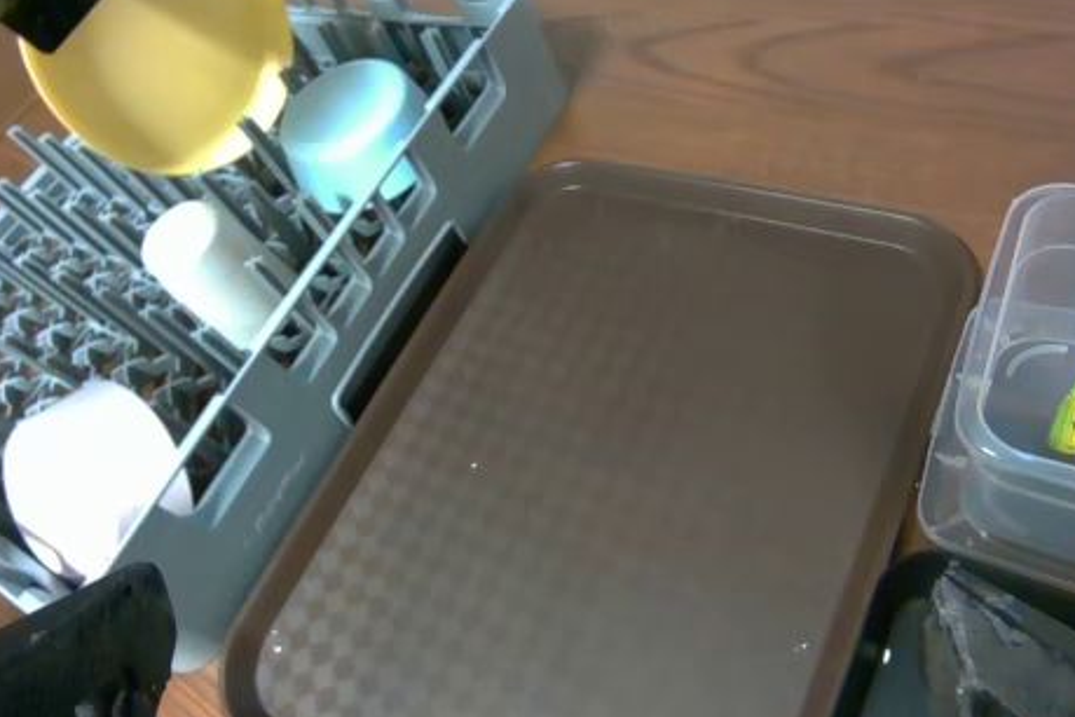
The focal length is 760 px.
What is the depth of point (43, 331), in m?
0.595
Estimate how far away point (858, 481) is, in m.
0.373
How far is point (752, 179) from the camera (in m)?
0.495
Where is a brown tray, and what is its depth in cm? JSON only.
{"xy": [560, 596], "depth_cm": 38.8}
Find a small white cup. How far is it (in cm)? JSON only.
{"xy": [87, 453], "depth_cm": 39.7}
